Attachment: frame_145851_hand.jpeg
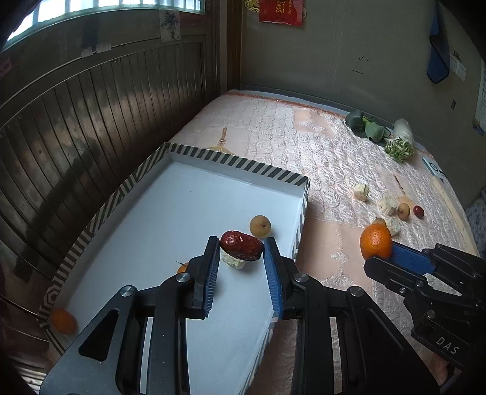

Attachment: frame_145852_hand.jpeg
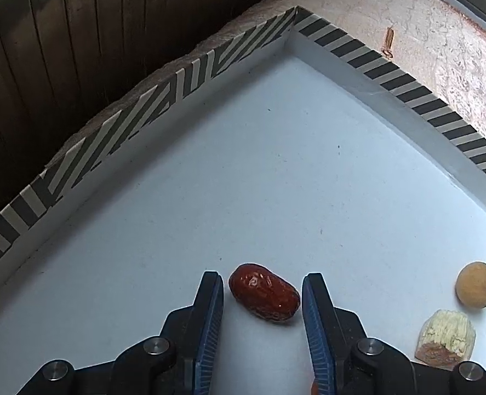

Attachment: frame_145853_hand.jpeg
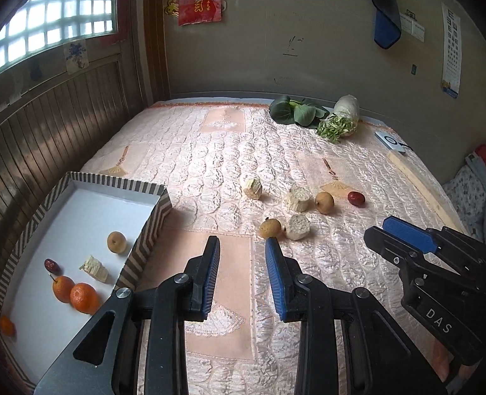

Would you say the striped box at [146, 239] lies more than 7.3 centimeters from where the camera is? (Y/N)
Y
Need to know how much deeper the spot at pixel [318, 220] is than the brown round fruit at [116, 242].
5.8 centimeters
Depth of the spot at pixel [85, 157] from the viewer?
36.1 centimeters
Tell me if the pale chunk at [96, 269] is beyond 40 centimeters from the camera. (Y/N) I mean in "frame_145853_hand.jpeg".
N
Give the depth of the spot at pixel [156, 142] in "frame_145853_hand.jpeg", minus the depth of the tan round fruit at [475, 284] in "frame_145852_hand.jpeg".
22.7 centimeters
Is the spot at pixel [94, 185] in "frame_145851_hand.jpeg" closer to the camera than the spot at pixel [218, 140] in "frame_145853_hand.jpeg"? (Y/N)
Y
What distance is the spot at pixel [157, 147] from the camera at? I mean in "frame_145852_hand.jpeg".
15.7 centimeters
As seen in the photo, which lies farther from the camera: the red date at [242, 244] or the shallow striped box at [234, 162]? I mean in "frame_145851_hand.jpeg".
the shallow striped box
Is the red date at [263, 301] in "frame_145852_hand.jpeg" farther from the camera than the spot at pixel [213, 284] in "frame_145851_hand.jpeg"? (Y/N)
Y
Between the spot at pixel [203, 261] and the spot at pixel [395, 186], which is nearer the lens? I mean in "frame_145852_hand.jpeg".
the spot at pixel [203, 261]
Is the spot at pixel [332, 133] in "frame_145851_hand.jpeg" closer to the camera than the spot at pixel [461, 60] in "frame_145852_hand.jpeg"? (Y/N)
N
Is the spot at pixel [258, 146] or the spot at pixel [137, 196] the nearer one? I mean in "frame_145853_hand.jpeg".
the spot at pixel [137, 196]
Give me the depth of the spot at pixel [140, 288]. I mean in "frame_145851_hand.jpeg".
16.1 centimeters
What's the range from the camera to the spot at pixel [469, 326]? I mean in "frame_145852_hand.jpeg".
11.7 centimeters
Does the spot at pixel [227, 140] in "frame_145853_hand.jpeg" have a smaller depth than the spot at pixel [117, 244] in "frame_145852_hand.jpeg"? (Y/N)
N
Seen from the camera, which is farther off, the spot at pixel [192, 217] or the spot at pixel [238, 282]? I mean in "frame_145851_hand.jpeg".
the spot at pixel [192, 217]
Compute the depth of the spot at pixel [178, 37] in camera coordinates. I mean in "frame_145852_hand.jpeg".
27.0 centimeters
